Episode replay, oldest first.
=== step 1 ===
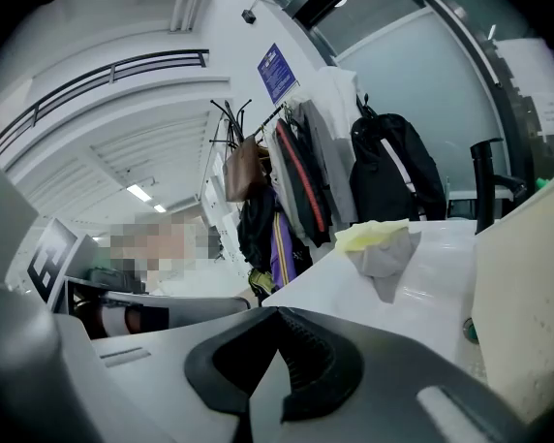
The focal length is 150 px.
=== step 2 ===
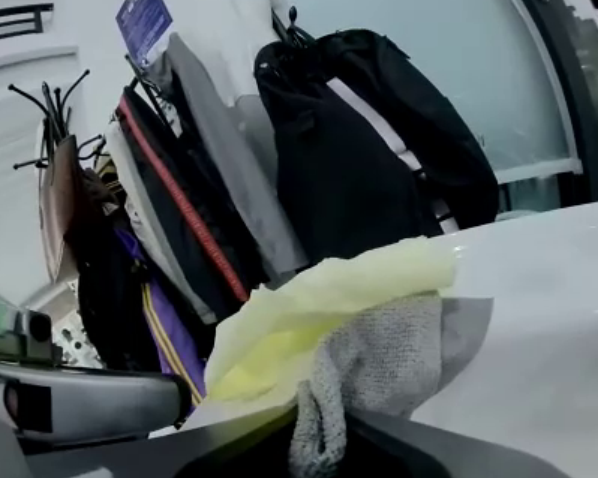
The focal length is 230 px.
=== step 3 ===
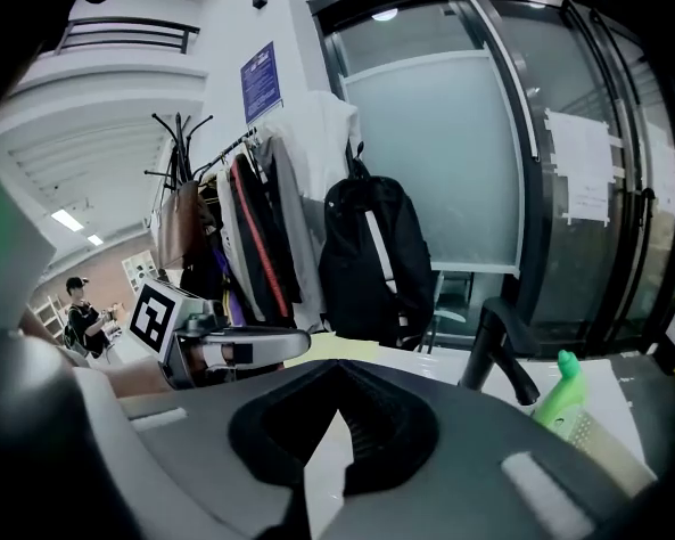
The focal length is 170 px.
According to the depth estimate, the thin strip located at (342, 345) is 0.382 m from the camera.
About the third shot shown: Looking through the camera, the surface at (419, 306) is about 0.435 m away.
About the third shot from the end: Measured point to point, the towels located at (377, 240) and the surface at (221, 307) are 0.336 m apart.
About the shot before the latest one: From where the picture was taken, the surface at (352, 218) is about 0.298 m away.
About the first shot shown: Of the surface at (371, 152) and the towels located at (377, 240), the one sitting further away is the surface at (371, 152).
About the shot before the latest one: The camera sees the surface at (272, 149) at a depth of 0.489 m.
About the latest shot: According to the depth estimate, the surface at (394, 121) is 0.752 m from the camera.
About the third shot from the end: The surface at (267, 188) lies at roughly 0.795 m from the camera.
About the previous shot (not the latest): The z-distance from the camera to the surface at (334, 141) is 0.288 m.
